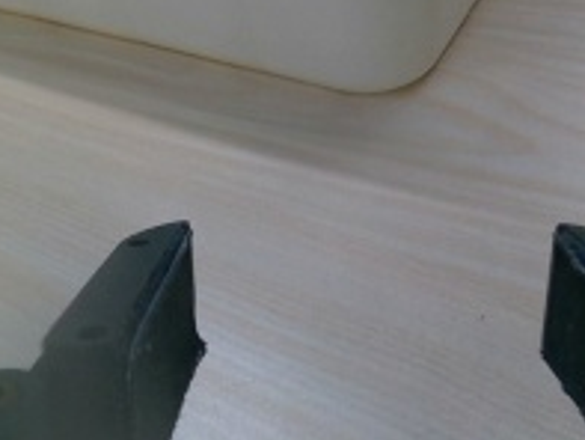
Seen from the camera, point 509,25 lies at a depth of 9 inches.
The estimated depth of point 72,364 from the camera is 3 inches.
With point 509,283 set to zero depth, point 372,87 sits at 2 inches.
Going straight from point 372,87 to point 473,251 covers 3 inches.
Judging by eye, point 473,251 is 7 inches from the camera.
